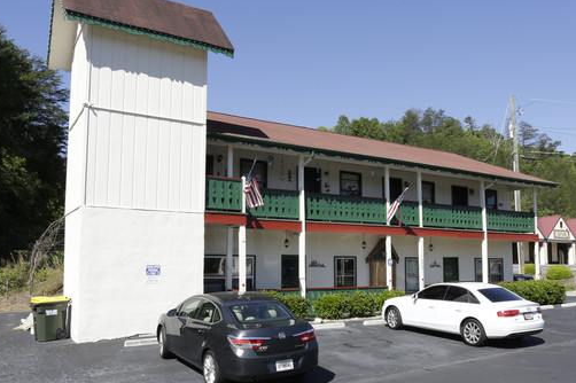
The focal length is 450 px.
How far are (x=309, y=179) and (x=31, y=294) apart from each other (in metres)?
13.1

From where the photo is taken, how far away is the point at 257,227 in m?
15.2

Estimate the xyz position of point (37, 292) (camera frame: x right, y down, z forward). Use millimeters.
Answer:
(-10908, 4434, 19815)

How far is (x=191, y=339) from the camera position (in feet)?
27.8

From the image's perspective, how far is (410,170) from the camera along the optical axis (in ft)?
63.7

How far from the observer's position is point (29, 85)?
3591 cm

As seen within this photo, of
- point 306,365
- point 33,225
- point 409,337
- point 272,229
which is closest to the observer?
point 306,365

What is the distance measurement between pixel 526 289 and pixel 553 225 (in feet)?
114

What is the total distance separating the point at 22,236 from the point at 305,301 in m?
22.9

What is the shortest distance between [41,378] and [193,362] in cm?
289

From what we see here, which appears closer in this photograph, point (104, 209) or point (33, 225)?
point (104, 209)

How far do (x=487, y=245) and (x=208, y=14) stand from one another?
54.1 feet

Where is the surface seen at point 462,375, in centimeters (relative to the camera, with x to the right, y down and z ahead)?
(338, 355, 848)

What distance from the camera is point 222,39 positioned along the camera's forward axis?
14.7m

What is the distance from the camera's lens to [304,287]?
15495mm

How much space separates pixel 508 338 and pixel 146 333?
33.0 ft

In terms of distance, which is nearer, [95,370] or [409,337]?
[95,370]

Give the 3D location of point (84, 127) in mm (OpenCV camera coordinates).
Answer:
(-5537, -1725, 12530)

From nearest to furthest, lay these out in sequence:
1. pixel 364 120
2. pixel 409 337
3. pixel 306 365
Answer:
pixel 306 365, pixel 409 337, pixel 364 120

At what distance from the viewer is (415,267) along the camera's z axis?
2115 cm

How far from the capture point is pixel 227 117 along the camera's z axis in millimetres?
19756

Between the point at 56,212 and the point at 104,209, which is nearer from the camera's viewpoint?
the point at 104,209

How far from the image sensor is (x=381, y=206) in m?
18.3
